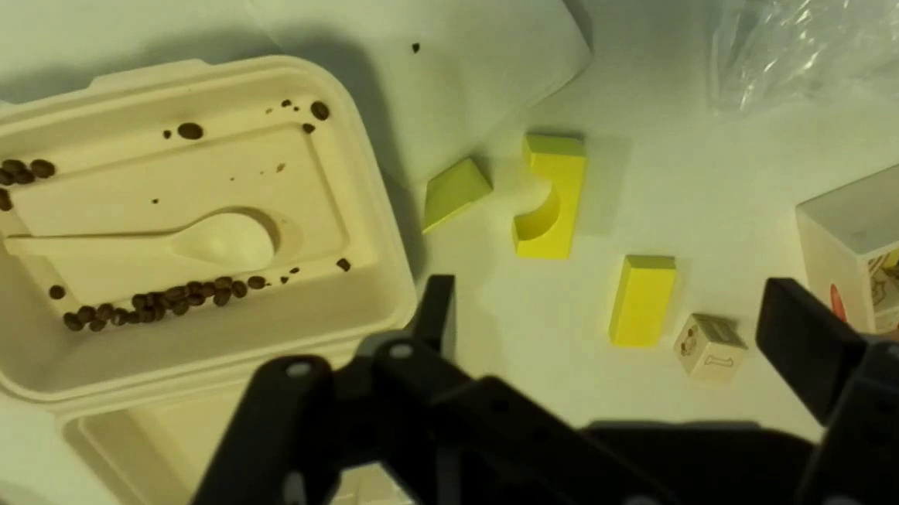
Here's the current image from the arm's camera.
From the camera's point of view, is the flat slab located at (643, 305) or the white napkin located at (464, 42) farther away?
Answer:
the flat slab
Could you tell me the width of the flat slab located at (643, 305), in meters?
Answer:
0.035 m
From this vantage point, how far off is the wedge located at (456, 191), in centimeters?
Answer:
28.9 cm
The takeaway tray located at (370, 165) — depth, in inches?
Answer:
10.4 in
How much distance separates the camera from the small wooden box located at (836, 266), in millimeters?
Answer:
321 mm
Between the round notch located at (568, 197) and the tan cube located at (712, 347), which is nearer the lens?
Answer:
the round notch
